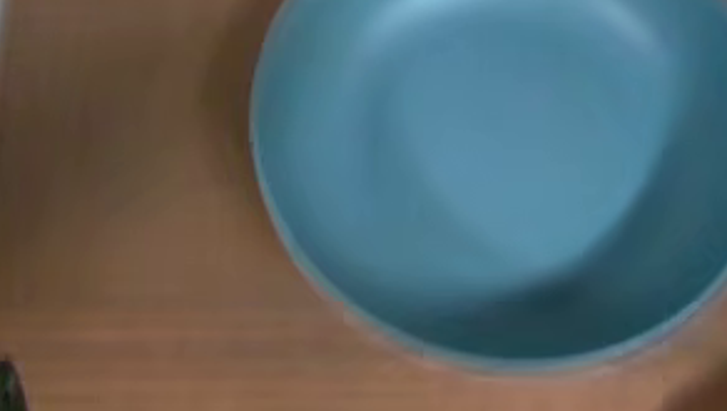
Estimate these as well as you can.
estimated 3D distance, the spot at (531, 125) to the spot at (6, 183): 236 millimetres.
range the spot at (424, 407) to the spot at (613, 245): 103 millimetres.
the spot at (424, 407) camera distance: 328 millimetres.
